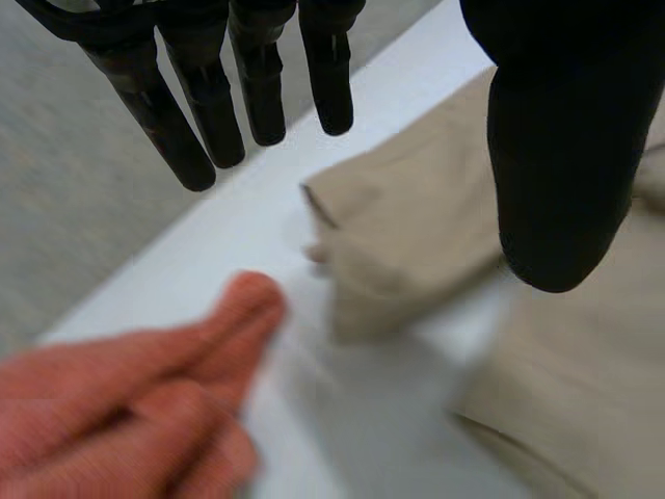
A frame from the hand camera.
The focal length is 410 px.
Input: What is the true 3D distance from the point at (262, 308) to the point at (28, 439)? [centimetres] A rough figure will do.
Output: I'd say 15 centimetres.
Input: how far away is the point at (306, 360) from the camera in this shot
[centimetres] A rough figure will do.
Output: Depth: 27 centimetres.
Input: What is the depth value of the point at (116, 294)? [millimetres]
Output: I'd say 574 millimetres.
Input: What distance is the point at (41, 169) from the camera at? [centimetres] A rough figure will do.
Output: The camera is 54 centimetres from the point at (41, 169).
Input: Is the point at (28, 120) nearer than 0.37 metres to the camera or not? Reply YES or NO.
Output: NO
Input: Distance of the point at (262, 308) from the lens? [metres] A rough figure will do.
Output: The depth is 0.30 metres.
